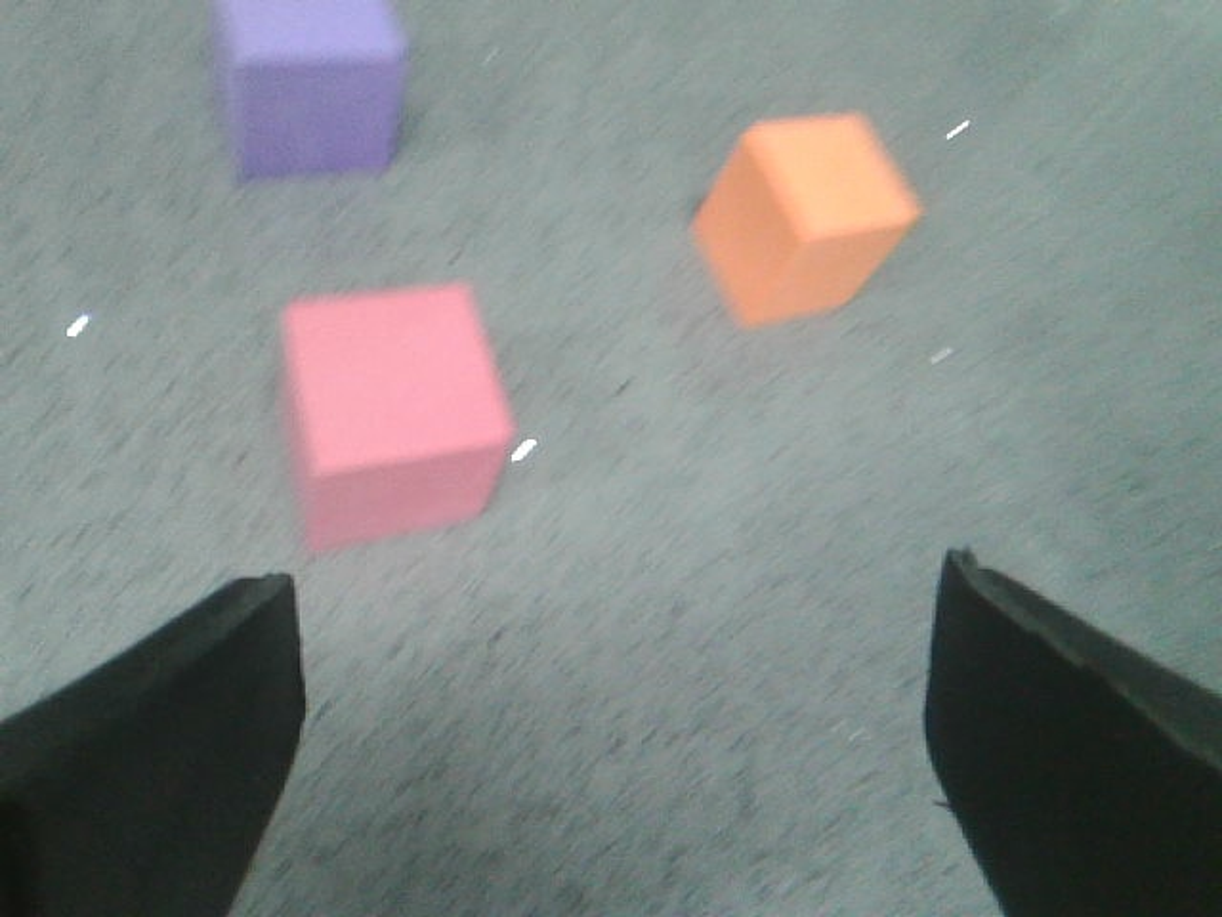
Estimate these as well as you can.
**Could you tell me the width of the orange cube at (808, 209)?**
3.5in.

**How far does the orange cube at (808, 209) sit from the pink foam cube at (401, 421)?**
7.6in.

